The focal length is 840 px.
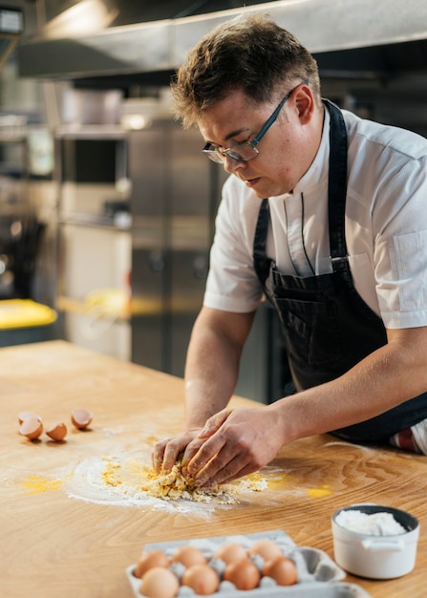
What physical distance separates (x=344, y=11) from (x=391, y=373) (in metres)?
0.71

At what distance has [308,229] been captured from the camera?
1995 mm

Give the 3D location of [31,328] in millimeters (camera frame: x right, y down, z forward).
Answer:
(-1017, 162, 4664)

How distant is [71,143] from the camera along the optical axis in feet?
17.7

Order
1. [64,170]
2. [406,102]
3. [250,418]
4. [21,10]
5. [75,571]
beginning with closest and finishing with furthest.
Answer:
1. [75,571]
2. [250,418]
3. [21,10]
4. [406,102]
5. [64,170]

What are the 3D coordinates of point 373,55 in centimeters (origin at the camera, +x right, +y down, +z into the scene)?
(54, -82, 283)

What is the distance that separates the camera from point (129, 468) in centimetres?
181

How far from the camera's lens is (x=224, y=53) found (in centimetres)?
170

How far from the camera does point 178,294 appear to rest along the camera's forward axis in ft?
14.3

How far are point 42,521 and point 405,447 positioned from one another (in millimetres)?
858

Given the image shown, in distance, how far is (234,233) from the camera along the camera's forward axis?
220 cm

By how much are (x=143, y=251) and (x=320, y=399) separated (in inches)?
113

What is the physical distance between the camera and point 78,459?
187cm

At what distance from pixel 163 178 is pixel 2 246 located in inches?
65.0

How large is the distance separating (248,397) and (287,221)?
2.11 metres

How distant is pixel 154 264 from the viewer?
441 centimetres

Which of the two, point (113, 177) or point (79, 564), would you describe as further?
point (113, 177)

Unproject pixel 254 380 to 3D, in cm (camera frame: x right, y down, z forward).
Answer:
(20, 39, 398)

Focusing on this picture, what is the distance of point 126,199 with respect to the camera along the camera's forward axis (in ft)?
17.0

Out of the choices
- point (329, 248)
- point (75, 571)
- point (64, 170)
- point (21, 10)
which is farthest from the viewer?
point (64, 170)

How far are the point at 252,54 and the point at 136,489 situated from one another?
0.91 m

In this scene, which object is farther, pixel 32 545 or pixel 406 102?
pixel 406 102

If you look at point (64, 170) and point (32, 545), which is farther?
point (64, 170)
